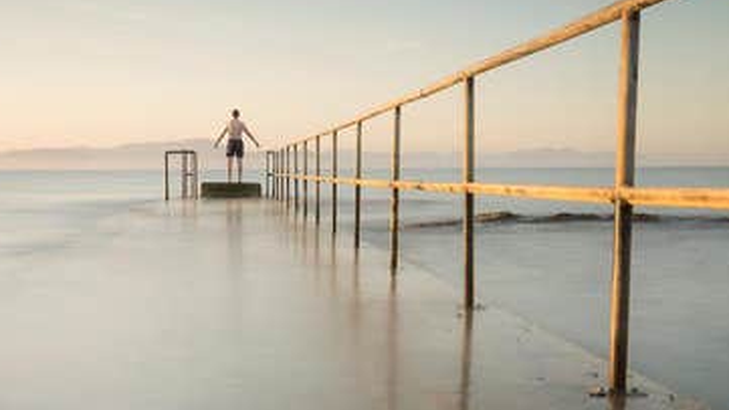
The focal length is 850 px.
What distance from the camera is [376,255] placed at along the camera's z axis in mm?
10051

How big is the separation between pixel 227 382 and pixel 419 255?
9777mm

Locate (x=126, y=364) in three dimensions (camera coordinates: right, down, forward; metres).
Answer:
(-1.10, 0.74, 3.77)

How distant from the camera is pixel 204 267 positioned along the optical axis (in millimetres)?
7699

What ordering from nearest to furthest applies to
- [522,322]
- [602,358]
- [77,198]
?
[602,358]
[522,322]
[77,198]

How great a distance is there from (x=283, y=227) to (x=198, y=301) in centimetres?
826

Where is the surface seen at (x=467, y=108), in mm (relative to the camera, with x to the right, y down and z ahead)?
(620, -599, 5662)

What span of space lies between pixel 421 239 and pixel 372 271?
8.81 meters

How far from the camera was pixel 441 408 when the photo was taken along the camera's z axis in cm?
318

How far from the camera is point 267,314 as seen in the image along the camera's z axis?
17.3ft

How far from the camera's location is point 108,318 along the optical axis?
501cm

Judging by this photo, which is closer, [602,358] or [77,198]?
[602,358]

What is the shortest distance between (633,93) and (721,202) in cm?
78

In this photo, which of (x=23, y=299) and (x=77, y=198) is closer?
(x=23, y=299)

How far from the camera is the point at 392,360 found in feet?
13.2

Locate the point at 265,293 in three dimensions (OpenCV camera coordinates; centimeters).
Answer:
(-73, 65, 612)

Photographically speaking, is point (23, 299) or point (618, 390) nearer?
point (618, 390)

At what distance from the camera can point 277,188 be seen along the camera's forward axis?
27816 mm

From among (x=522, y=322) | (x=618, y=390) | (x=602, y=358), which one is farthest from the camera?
(x=522, y=322)

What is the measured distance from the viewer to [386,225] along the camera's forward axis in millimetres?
19801

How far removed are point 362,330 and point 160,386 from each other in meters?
1.65

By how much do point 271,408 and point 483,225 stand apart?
1864cm

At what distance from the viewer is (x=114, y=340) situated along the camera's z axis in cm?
432
